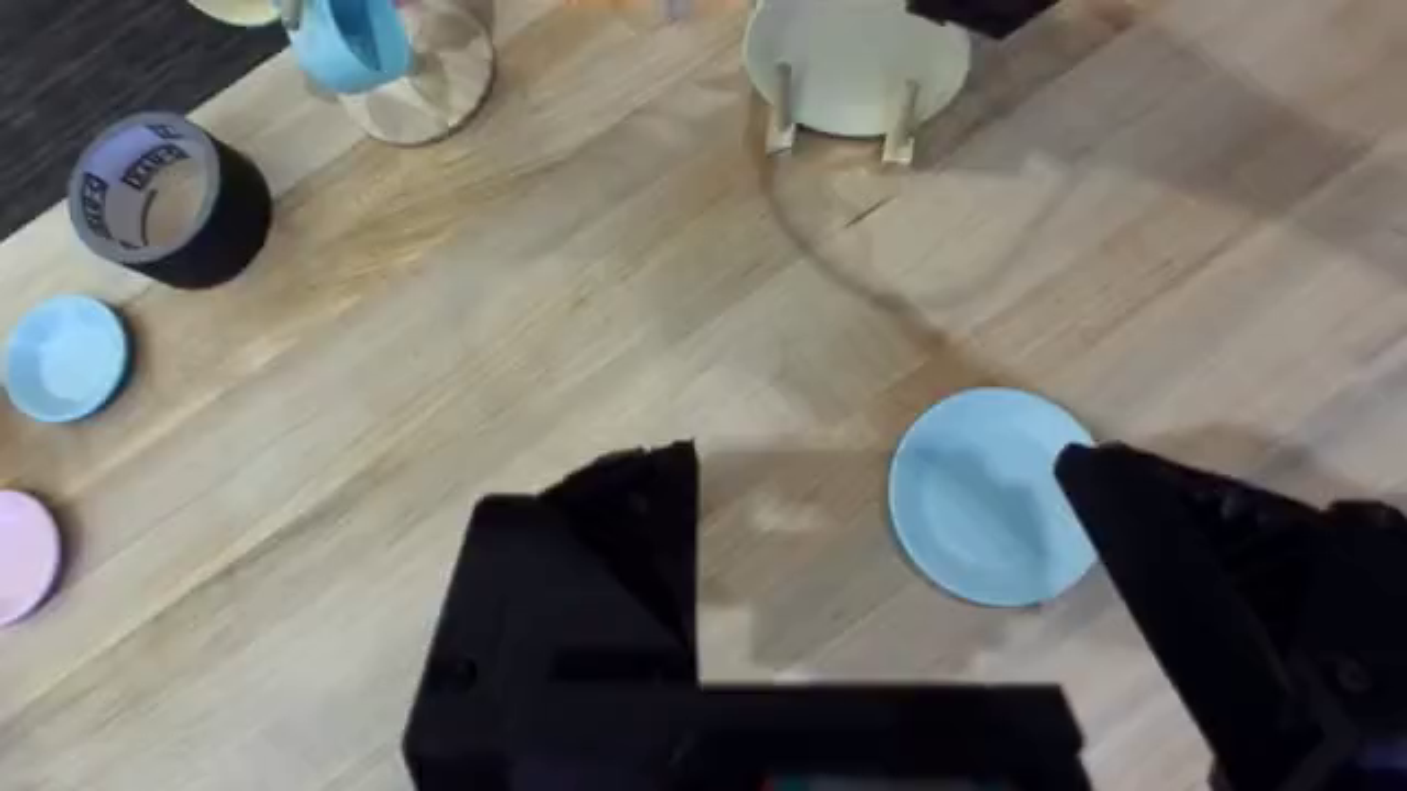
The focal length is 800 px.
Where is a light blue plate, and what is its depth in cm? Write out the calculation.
Location: (990, 530)
Edge pixels: (988, 389), (993, 604)
Size in the image = sqrt((993 - 988)^2 + (604 - 389)^2) = 215 px
Physical size ≈ 11.3 cm
Distance from the camera = focal length * physical size / size in the image = 800 * 11.3 / 215 = 42.0 cm
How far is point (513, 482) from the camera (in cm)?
45.8
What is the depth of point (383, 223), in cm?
49.4
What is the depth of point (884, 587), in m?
0.43
